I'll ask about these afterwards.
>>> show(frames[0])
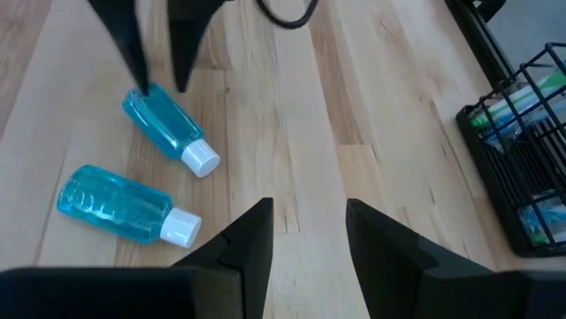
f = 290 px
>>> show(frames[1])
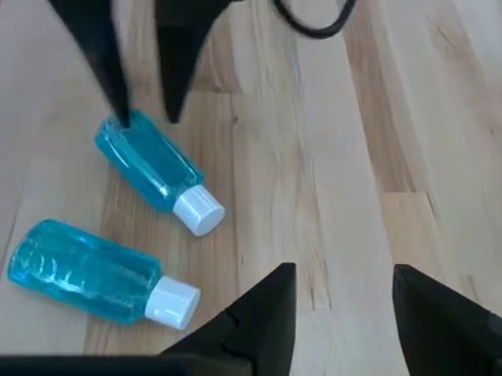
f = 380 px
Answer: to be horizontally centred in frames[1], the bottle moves right.
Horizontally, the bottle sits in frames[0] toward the left.
